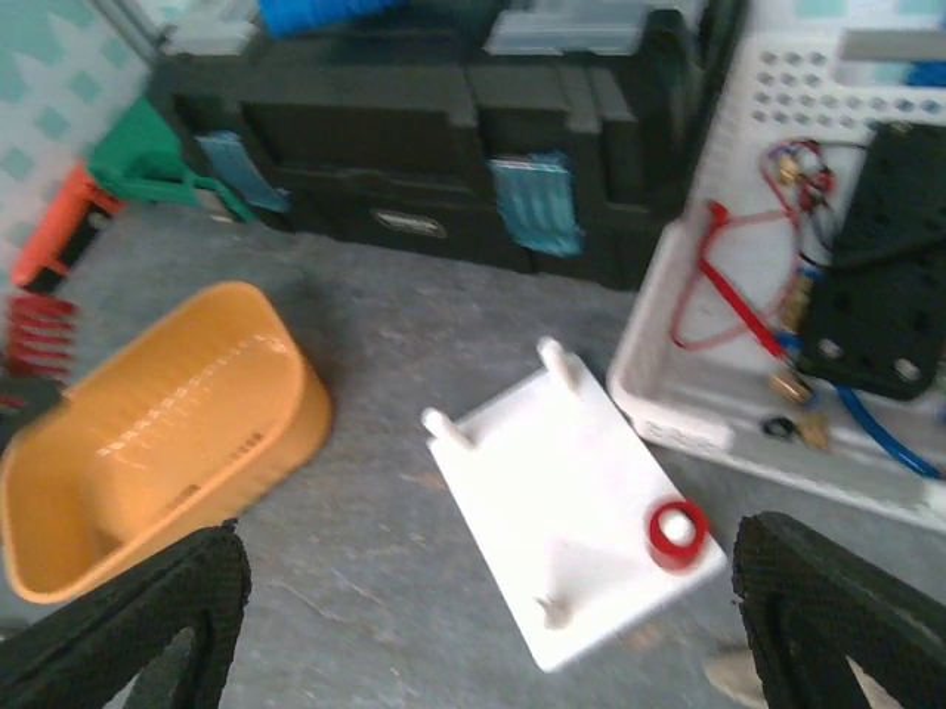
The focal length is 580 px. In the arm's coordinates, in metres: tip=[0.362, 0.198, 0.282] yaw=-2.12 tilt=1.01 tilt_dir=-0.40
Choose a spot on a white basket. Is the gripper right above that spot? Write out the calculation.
White basket: pixel (784, 99)
Spot straight below the gripper: (594, 643)
Error right in the image ~ 0.176 m
Error up in the image ~ 0.350 m
Image right, in the arm's axes = (cos(yaw), sin(yaw)) = (cos(-2.12), sin(-2.12)) = (-0.522, -0.853)
Image up, in the arm's axes = (-sin(yaw), cos(yaw)) = (0.853, -0.522)
Move = error right * image right + error up * image up = 0.176 * (-0.522, -0.853) + 0.350 * (0.853, -0.522) = (0.207, -0.333) m
New position = tip + move = (0.362, 0.198) + (0.207, -0.333) = (0.569, -0.135) m
Distance to move = sqrt(0.207**2 + (-0.333)**2) = 0.392 m
Lined up (within 0.02 m)? 0.392 >= 0.02, so no
